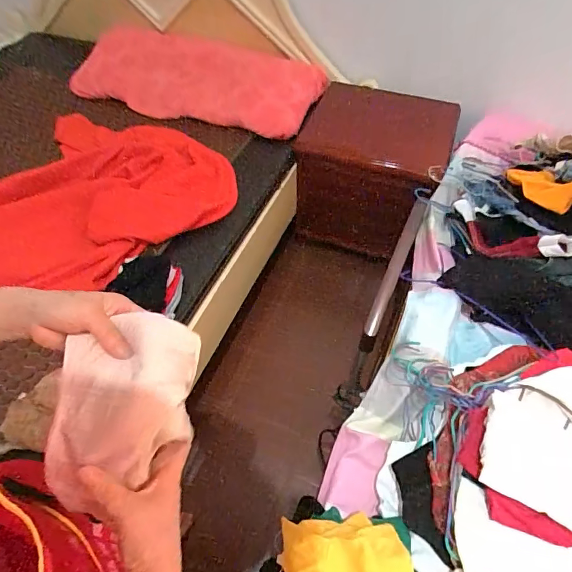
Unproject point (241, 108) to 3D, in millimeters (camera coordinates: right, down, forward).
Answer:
(-146, -585, 1352)

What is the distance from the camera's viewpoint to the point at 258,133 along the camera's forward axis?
1373 millimetres

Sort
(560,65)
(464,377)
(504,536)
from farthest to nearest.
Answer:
(560,65) → (464,377) → (504,536)

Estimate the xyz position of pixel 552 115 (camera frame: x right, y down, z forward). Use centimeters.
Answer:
(80.8, -51.8, 124.5)

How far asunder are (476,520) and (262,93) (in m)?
1.235

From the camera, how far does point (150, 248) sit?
110.7cm

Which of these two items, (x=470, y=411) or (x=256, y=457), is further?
(x=256, y=457)

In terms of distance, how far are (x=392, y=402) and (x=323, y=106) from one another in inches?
37.73

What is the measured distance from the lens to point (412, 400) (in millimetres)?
775

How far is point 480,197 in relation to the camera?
1062 millimetres

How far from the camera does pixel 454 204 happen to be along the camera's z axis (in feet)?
3.564

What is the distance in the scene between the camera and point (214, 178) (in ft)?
3.810

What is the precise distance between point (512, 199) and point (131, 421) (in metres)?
0.997

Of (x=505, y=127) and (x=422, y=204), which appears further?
(x=505, y=127)

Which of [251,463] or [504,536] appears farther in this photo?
[251,463]

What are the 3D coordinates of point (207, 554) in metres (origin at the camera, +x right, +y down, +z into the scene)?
(-0.201, 0.690, 1.055)

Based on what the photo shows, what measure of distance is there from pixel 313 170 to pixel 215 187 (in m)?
0.397

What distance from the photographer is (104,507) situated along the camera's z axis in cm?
33.0

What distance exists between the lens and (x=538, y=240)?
35.16 inches

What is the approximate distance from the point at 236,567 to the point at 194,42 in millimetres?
1604

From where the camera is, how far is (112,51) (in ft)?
5.166

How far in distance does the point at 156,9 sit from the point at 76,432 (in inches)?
62.77

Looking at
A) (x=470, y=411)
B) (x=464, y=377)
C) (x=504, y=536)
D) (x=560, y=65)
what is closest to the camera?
(x=504, y=536)
